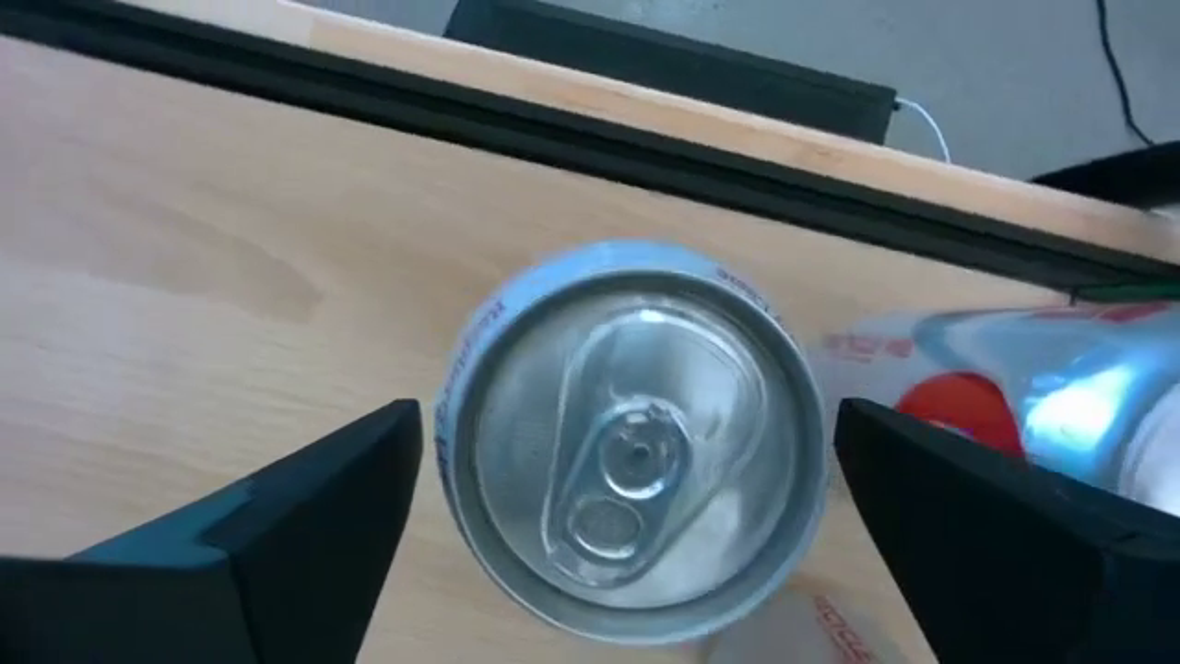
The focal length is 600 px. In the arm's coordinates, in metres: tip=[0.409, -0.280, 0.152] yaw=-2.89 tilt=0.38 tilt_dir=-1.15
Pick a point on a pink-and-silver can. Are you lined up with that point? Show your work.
Pink-and-silver can: pixel (637, 452)
Spot straight below the gripper: (648, 436)
Offset right in the image ~ -0.002 m
Offset up in the image ~ 0.000 m
Image right, in the arm's axes = (cos(yaw), sin(yaw)) = (cos(-2.89), sin(-2.89)) = (-0.969, -0.249)
Image up, in the arm's axes = (-sin(yaw), cos(yaw)) = (0.249, -0.969)
Move = offset right * image right + offset up * image up = -0.002 * (-0.969, -0.249) + 0.000 * (0.249, -0.969) = (0.002, 0.000) m
Goal = tip + move = (0.409, -0.280) + (0.002, 0.000) = (0.411, -0.280) m
Distance to move = sqrt(0.002**2 + 0.000**2) = 0.002 m
Lined up (within 0.02 m)? 0.002 < 0.02, so yes
